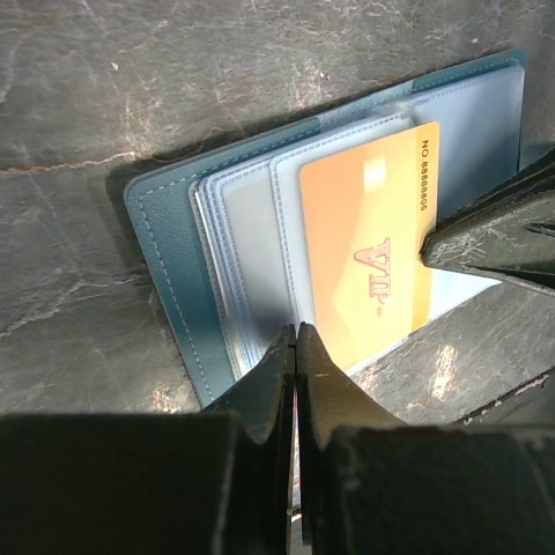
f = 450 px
Operator: distance left right from fingers to the orange-tan credit card seen at <370, 193>? Tell me briefly.
Robot: 25 mm to the right, roughly.
Operator: How far to go forward till I'm level with the orange-tan credit card seen at <370, 193>? Tell me briefly.
Robot: Something like 36 mm.
